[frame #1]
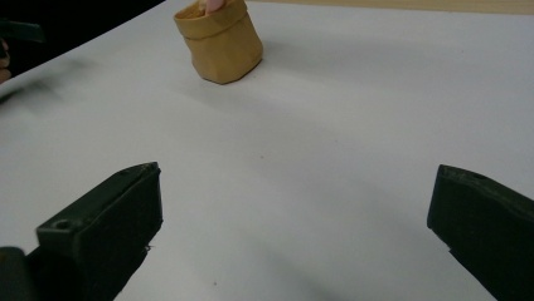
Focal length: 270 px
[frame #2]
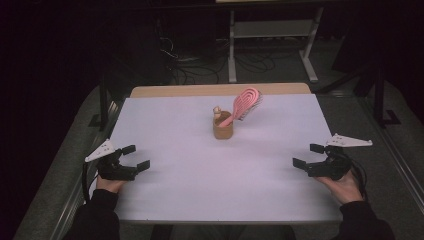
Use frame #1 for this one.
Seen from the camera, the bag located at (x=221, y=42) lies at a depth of 11.0 inches.
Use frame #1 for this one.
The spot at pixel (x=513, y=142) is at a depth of 7.1 inches.
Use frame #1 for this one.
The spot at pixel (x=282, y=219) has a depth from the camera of 7.2 inches.
